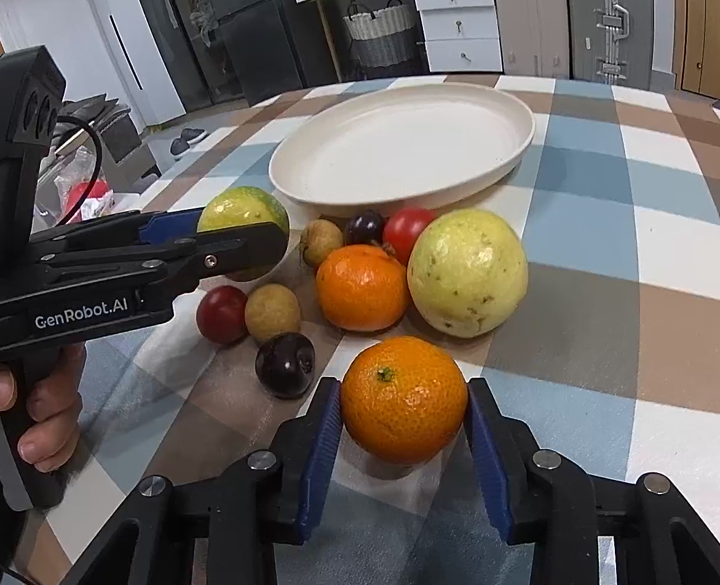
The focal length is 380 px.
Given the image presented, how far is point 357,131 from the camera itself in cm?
34.6

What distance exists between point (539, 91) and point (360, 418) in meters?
0.411

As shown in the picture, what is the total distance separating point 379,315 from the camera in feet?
0.561

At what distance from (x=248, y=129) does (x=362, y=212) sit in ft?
1.147

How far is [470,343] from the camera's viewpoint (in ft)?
0.557

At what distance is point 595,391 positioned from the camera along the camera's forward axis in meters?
0.135

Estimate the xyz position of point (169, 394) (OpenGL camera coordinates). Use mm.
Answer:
(-115, -60, -199)

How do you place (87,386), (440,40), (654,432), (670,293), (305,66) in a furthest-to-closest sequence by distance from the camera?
(305,66) → (440,40) → (87,386) → (670,293) → (654,432)

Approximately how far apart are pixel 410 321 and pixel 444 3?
192.9 cm

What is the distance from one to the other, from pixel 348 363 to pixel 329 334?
0.86 inches

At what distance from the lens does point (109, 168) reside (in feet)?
3.955

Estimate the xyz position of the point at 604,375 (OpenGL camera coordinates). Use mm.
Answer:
(106, -37, -138)

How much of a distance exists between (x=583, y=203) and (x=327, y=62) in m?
2.558

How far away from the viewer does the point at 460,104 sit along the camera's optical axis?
33.1 cm

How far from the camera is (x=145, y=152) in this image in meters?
1.733

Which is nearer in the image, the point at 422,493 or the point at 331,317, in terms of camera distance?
the point at 422,493

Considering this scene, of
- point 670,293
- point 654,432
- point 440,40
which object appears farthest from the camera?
point 440,40

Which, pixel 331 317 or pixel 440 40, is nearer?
pixel 331 317

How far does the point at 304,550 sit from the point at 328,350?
98 mm

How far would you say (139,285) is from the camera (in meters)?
0.124

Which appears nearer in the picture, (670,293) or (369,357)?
(369,357)

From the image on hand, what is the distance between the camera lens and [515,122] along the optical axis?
0.274 meters

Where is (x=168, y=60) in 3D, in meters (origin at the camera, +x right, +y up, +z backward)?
(-1.857, 2.132, -2.700)
